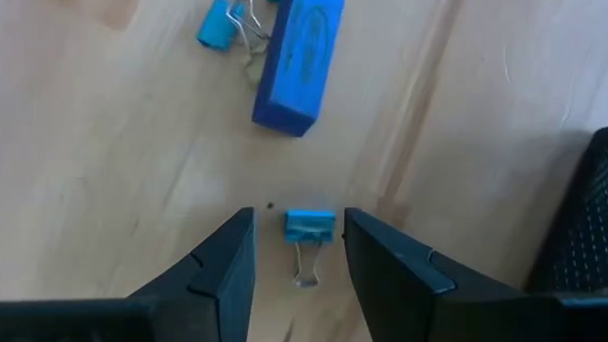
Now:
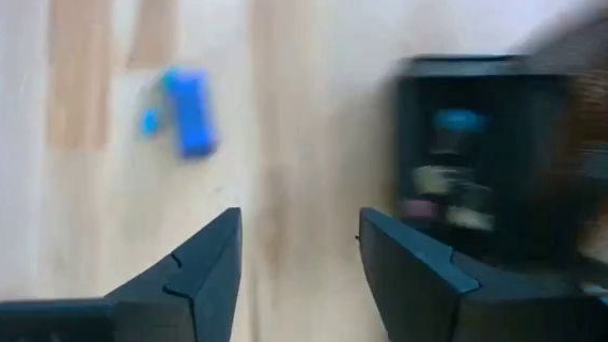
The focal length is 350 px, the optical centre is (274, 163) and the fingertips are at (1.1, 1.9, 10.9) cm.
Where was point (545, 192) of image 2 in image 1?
out of view
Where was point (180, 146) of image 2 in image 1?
[256, 92]
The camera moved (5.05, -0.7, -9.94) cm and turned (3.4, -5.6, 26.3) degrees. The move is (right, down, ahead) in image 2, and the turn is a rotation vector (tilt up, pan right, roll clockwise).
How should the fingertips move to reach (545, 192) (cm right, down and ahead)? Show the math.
Match in image 1: out of view, so can't triangulate
Depth by eye ≈ 16.3 cm
Right of the camera ≈ 12.8 cm
Down from the camera ≈ 1.4 cm
From the fingertips = (right, down, depth) − fingertips = (12.8, 1.4, 16.3) − (1.1, 1.9, 10.9) = (11.7, -0.5, 5.4) cm
Would closing now pinch that exact spot? no
